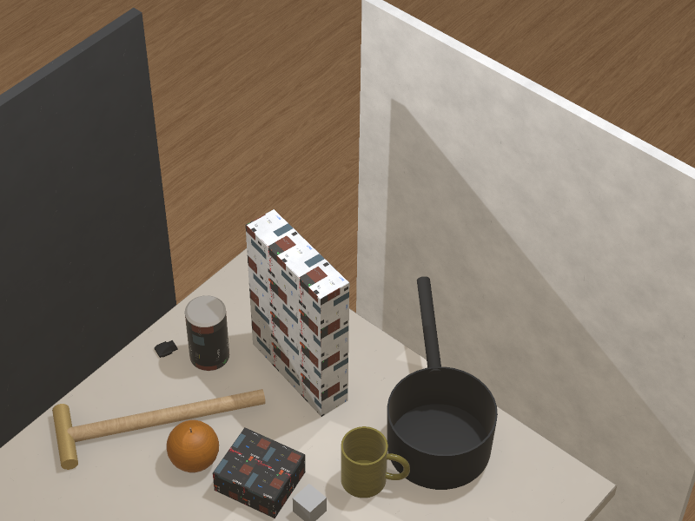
> I'm wondering how far the point at (228, 153) is from the box at pixel (259, 472). Answer in a sentence.
A string stretched from the box at pixel (259, 472) to the point at (228, 153) would measure 6 feet.
> I'm wondering how far the point at (479, 267) is from the point at (379, 473). Answer in a sentence.
A string stretched from the point at (379, 473) to the point at (479, 267) would measure 2 feet.
> I'm wondering how far the point at (221, 454) is from the point at (286, 203). Answer in a sentence.
A string stretched from the point at (286, 203) to the point at (221, 454) would measure 5 feet.
> I'm wondering how far the point at (210, 146) is from the plug at pixel (165, 348). Answer in a sentence.
A string stretched from the plug at pixel (165, 348) to the point at (210, 146) would measure 6 feet.
> please estimate depth for the plug at pixel (165, 348)
Answer in a sentence.
The distance from the camera to the plug at pixel (165, 348) is 8 feet.
> Say which is nearer to the lens: the box at pixel (259, 472) or the point at (286, 203). Answer in a sentence.
Between the box at pixel (259, 472) and the point at (286, 203), the one that comes first in depth is the box at pixel (259, 472).
